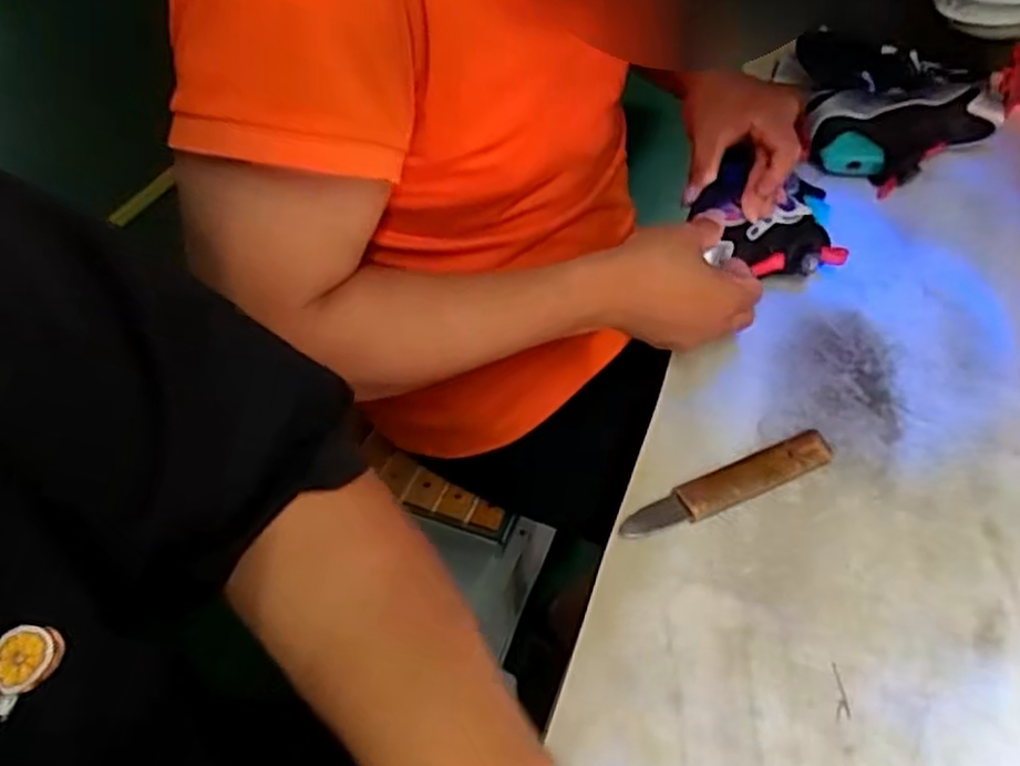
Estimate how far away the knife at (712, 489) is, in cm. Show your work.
Edge pixels: (619, 534), (827, 443)
Real size across the line of sight ≈ 15.5 cm
Size in the image = sqrt((827 - 619)^2 + (534 - 443)^2) = 227 px
Focal length ≈ 800 px
Depth = focal length * real size / size in the image = 800 * 15.5 / 227 = 54.6 cm
